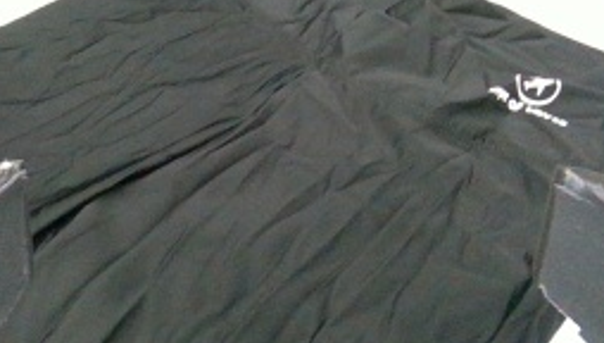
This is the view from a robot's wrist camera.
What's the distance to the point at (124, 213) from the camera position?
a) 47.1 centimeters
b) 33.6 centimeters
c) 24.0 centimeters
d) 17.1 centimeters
c
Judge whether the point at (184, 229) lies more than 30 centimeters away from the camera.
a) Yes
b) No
b
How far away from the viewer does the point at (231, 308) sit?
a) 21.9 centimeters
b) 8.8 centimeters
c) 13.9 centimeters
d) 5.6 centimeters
a
